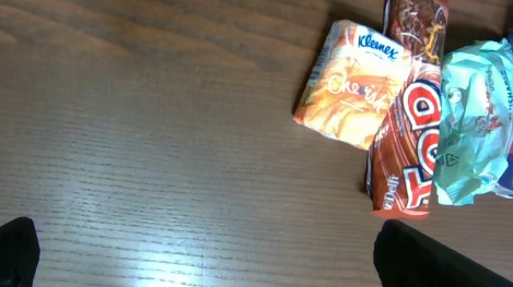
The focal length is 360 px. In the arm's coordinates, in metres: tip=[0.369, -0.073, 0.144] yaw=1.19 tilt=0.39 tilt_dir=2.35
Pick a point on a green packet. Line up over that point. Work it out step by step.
Green packet: pixel (478, 84)
Going straight down, the gripper lands at: (168, 140)
Gap right in the picture: about 0.206 m
Gap up in the picture: about 0.040 m
Picture right, in the arm's axes = (cos(yaw), sin(yaw)) = (cos(1.19), sin(1.19)) = (0.372, 0.928)
Picture up, in the arm's axes = (-sin(yaw), cos(yaw)) = (-0.928, 0.372)
Move = gap right * picture right + gap up * picture up = 0.206 * (0.372, 0.928) + 0.040 * (-0.928, 0.372) = (0.040, 0.206) m
New position = tip + move = (0.369, -0.073) + (0.040, 0.206) = (0.409, 0.133) m
Length of the move = sqrt(0.040^2 + 0.206^2) = 0.210 m
Lined up already (within 0.02 m)? 0.210 >= 0.02, so no
